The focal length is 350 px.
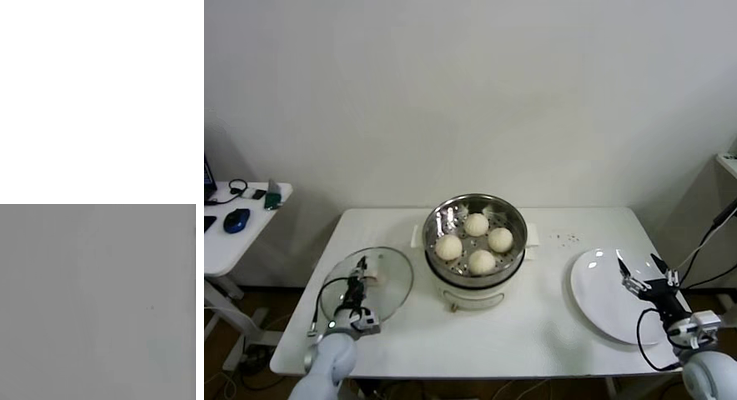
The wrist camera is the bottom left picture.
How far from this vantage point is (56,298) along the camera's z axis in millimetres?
532

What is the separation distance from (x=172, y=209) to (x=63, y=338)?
0.790 ft

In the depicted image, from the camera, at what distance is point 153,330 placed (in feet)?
1.731

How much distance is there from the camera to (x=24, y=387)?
547 millimetres

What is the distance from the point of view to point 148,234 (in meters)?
0.515

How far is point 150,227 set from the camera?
20.22 inches

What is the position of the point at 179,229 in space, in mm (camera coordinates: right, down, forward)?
(117, -105, 511)

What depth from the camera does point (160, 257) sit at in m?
0.517

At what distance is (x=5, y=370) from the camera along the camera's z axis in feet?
1.791

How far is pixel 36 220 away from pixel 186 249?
21.0cm

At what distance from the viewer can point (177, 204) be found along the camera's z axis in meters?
0.508

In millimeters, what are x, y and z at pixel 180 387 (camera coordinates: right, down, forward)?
(127, 133, 532)

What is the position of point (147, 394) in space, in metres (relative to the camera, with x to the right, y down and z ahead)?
(0.075, 0.142, 0.537)

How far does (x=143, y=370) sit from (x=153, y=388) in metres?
0.034

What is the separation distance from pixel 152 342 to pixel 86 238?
17.5cm

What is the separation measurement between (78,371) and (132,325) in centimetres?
10.6

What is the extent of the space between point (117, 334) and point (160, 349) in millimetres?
68

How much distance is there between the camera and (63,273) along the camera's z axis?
0.528m
